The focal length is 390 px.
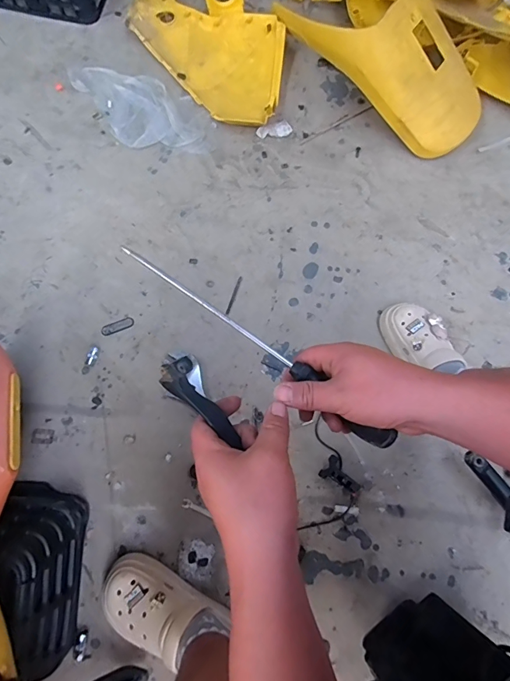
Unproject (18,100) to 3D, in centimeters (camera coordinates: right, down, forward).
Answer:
(-60.8, -62.0, 102.4)

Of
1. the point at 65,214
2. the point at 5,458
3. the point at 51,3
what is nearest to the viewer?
the point at 5,458

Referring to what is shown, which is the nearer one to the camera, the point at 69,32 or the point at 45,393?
the point at 45,393

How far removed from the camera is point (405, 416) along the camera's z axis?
0.306 m

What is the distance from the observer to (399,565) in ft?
2.450

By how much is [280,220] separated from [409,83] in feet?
1.348

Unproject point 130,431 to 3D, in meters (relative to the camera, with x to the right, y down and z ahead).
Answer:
(-0.253, 0.184, 0.815)

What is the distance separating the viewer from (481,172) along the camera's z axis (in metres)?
0.956

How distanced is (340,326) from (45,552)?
0.667 m

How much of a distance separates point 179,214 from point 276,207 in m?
0.232

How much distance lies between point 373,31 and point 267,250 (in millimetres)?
520

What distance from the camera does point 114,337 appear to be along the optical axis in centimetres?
86.6

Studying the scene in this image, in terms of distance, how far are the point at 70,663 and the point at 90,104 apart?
1.214m

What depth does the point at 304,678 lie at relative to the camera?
0.783 ft

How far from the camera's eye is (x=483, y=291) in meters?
0.877

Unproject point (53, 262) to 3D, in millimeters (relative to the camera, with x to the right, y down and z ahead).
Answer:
(-459, -178, 911)

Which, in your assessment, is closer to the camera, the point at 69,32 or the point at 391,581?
the point at 391,581

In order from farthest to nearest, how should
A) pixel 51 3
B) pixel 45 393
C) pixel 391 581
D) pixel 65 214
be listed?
1. pixel 51 3
2. pixel 65 214
3. pixel 45 393
4. pixel 391 581

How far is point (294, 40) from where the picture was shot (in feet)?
3.393

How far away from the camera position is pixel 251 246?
0.913 m

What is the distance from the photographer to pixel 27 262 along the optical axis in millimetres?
911

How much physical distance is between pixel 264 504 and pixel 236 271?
684 millimetres
